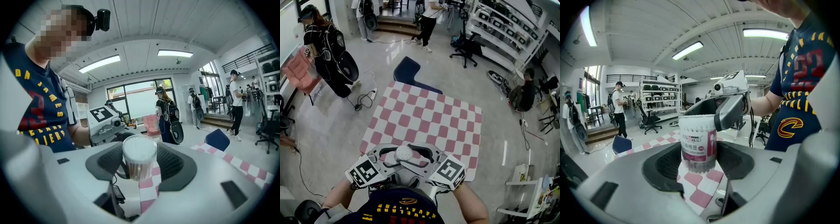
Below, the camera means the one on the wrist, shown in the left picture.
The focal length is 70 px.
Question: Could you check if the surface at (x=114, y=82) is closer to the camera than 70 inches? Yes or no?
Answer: no

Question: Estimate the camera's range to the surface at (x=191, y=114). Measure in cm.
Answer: 269.4 centimeters.

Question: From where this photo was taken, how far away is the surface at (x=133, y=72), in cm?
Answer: I'd estimate 291.9 centimeters.

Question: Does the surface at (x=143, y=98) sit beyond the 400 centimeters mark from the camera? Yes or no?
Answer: no

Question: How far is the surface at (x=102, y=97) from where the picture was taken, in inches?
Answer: Its depth is about 121.2 inches.

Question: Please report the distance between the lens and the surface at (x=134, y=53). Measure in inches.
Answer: Looks like 66.2 inches.

